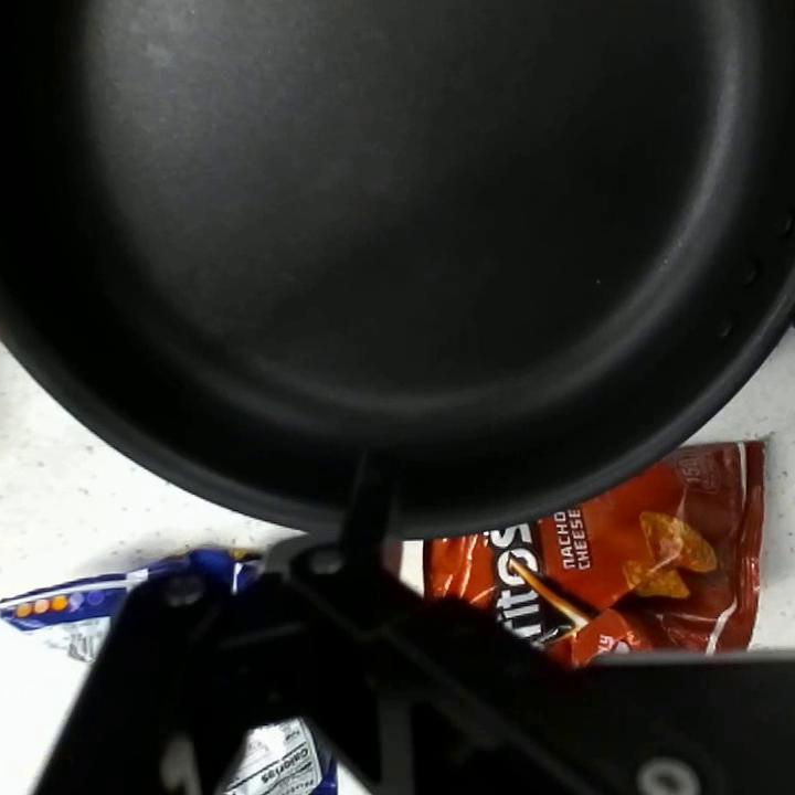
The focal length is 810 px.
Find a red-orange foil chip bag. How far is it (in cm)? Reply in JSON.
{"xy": [623, 575], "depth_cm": 30.7}
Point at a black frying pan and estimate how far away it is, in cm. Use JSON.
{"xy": [402, 230], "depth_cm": 30.0}
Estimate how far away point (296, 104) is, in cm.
28.3
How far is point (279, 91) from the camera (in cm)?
28.1
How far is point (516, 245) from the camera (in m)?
0.30
